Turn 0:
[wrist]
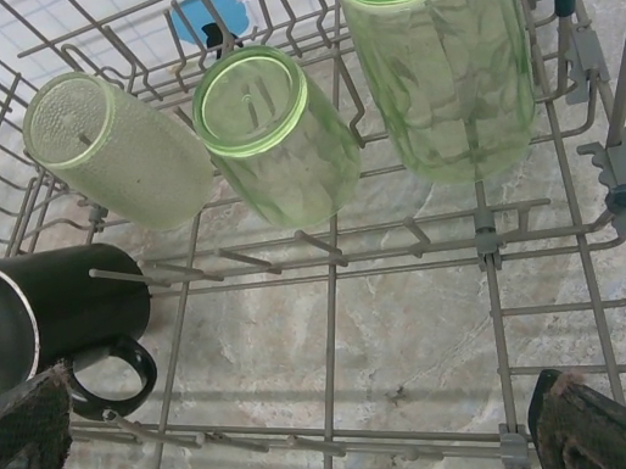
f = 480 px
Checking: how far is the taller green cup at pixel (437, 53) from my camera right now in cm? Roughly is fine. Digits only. 18
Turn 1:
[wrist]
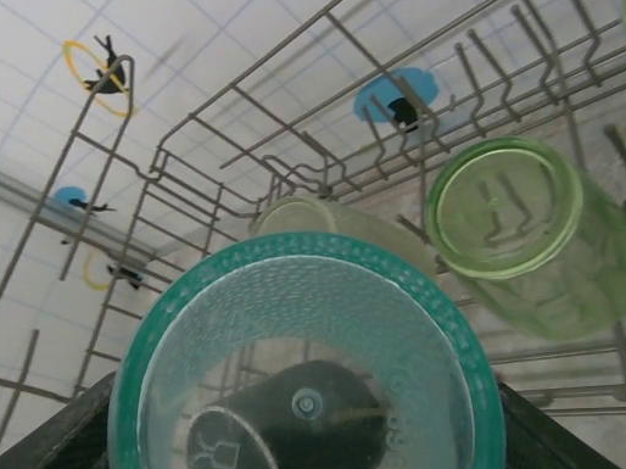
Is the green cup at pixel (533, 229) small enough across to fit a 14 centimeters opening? Yes.
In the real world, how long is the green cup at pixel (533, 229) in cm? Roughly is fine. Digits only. 11
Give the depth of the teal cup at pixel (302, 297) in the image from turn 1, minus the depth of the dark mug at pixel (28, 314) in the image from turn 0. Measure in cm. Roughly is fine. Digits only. -16
